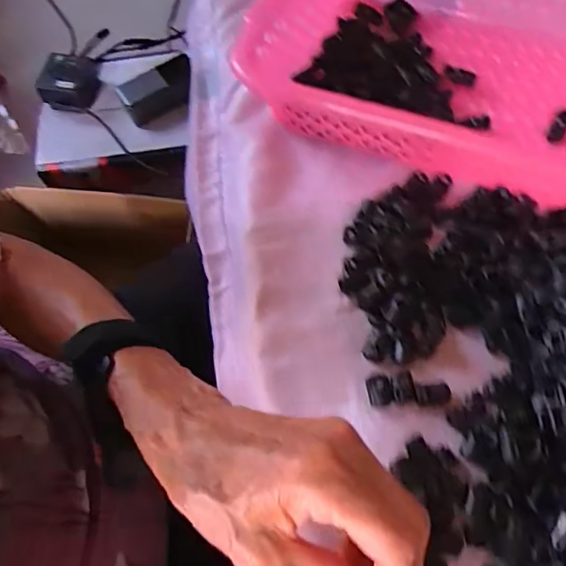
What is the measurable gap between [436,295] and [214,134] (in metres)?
0.22

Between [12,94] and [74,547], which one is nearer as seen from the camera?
[74,547]

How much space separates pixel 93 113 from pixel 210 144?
0.50 meters

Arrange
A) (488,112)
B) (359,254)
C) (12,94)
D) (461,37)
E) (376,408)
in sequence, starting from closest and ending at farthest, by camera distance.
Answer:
(376,408) < (359,254) < (488,112) < (461,37) < (12,94)

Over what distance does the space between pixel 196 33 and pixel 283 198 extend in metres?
0.21

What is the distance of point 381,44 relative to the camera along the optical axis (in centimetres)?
42.5

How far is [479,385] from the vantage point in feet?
1.02

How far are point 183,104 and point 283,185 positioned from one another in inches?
19.24

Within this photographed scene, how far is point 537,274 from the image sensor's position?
1.027 ft

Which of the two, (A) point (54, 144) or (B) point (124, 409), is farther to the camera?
(A) point (54, 144)

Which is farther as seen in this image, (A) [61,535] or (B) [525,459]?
(A) [61,535]

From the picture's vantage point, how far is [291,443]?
212mm

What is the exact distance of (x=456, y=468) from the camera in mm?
293

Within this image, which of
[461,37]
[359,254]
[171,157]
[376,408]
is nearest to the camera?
[376,408]

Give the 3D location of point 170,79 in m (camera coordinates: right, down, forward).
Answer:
(-0.173, -0.313, 0.790)

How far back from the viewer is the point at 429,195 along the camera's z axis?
36.5cm

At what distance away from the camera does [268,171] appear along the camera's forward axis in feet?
1.24

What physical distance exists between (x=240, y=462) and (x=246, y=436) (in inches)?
0.48

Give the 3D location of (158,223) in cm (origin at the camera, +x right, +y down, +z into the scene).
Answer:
(-18.8, -9.0, 77.7)

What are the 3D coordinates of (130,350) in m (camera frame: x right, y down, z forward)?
(-0.086, 0.038, 0.290)

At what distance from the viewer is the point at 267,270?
0.35 metres

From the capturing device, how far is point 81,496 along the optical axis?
34.1cm

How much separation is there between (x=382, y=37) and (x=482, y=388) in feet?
0.96
